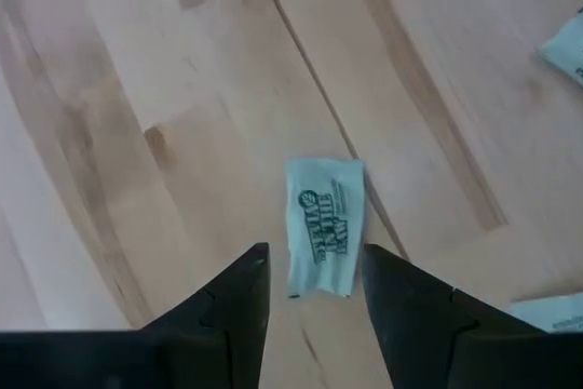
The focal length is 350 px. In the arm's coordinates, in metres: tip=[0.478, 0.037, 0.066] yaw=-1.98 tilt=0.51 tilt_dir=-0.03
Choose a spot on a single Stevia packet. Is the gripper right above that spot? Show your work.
Single Stevia packet: at (323, 225)
Going straight down, the gripper lands at: (330, 254)
Gap right in the image ~ -0.003 m
Gap up in the image ~ 0.013 m
Image right, in the arm's axes = (cos(yaw), sin(yaw)) = (cos(-1.98), sin(-1.98)) = (-0.398, -0.917)
Image up, in the arm's axes = (-sin(yaw), cos(yaw)) = (0.917, -0.398)
Move = gap right * image right + gap up * image up = -0.003 * (-0.398, -0.917) + 0.013 * (0.917, -0.398) = (0.013, -0.002) m
New position = tip + move = (0.478, 0.037) + (0.013, -0.002) = (0.491, 0.035) m
Distance to move = sqrt(0.013**2 + (-0.002)**2) = 0.013 m
Lined up (within 0.02 m)? 0.013 < 0.02, so yes
